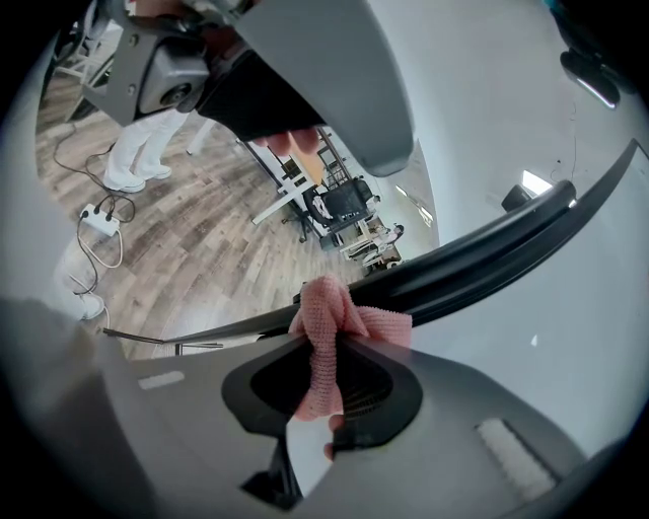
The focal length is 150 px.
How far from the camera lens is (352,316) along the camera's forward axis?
9.8 cm

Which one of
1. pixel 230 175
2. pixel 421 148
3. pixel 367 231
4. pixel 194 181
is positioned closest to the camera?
pixel 194 181

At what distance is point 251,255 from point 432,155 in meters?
2.745

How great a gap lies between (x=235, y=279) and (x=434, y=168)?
2.934m

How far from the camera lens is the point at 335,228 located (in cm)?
264.4

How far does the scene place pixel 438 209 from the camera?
2.385 m

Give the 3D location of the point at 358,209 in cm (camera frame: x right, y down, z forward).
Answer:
(44.9, -65.0, 206.9)

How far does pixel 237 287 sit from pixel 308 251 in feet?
4.050

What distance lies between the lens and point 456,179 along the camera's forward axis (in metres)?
2.019

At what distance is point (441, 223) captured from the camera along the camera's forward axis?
101.46 inches

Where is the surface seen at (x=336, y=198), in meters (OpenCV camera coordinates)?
(0.138, -0.812, 2.079)

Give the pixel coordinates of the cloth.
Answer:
(328,334)

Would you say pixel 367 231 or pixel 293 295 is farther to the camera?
pixel 367 231

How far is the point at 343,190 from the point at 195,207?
69.62 inches

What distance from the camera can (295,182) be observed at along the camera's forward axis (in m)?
2.286

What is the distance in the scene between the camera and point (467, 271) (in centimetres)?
9.9

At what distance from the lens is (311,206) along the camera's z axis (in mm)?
1714

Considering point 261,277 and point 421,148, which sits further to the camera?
point 421,148
